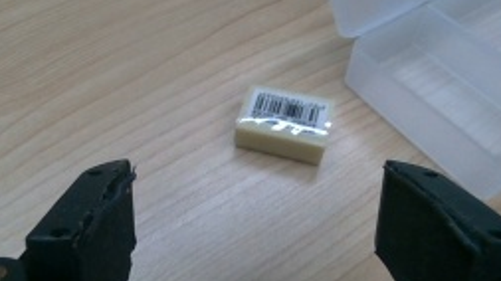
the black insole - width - black insole not found
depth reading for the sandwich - not visible
pixel of the small white eraser - (282,125)
